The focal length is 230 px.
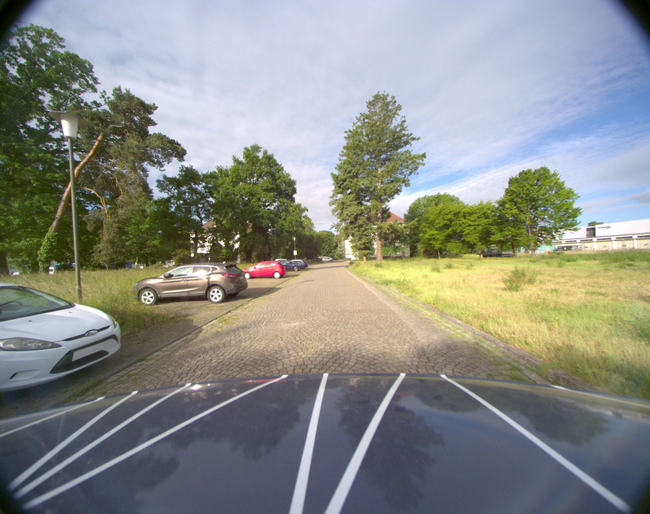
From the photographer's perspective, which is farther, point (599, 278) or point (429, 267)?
point (429, 267)

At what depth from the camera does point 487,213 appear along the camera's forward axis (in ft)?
125

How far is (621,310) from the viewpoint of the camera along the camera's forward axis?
5.29 metres

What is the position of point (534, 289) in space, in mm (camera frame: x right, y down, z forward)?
(8148, 1176, 8947)

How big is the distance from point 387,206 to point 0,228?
46.4 m

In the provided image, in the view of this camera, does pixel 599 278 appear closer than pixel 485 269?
Yes

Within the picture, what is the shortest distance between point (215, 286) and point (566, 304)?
1114cm

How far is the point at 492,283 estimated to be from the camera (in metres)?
10.5

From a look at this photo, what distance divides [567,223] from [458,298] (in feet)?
92.7

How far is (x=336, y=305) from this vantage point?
7.76m

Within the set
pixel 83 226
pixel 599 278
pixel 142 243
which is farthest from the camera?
pixel 142 243

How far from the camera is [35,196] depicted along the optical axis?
23.9 meters

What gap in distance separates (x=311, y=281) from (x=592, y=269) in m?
17.0

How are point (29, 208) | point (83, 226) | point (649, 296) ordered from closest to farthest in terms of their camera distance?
point (649, 296), point (29, 208), point (83, 226)

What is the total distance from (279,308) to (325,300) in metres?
1.70

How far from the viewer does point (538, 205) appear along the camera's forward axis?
26774mm

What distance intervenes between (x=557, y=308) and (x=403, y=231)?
35.6 meters

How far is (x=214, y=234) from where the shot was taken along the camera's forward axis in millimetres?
38647

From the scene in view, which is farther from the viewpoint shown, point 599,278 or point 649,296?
point 599,278

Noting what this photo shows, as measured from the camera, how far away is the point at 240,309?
8350 mm

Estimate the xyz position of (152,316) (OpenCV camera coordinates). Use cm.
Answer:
(-484, 157, 635)

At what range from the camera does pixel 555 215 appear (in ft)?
81.7

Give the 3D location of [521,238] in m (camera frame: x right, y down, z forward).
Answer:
(23.62, -2.56, 27.62)
